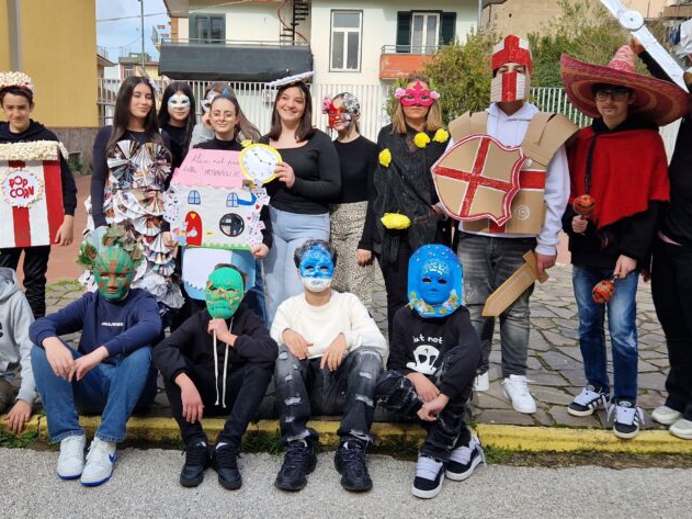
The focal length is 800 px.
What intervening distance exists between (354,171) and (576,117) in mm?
14859

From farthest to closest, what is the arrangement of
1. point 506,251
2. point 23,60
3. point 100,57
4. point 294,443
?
point 100,57 → point 23,60 → point 506,251 → point 294,443

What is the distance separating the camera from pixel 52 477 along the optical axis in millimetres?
3818

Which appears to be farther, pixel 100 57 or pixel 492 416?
pixel 100 57

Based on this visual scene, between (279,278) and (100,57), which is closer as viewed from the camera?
(279,278)

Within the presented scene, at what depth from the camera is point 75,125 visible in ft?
65.3

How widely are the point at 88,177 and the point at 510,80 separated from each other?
56.6 ft

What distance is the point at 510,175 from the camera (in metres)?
4.43

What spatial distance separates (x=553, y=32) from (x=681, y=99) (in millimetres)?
36010

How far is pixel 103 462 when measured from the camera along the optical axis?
3.83 metres

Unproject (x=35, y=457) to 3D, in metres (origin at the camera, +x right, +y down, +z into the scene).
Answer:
(-1.60, 1.02, 4.04)

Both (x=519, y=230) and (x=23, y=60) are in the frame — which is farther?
(x=23, y=60)

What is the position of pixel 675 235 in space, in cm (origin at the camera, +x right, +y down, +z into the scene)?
(170, -12, 420)

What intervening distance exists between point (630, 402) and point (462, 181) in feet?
4.99

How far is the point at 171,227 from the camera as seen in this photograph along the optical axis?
475cm

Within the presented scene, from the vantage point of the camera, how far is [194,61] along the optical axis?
2983 centimetres

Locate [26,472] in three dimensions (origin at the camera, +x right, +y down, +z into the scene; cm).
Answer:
(-157, 105, 386)

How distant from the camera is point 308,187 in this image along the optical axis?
4.75m

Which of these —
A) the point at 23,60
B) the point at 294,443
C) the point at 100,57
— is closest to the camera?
the point at 294,443

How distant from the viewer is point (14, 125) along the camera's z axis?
5.21 m

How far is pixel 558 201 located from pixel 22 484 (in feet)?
10.3

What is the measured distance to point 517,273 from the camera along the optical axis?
4.60m

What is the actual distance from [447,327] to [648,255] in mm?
1165
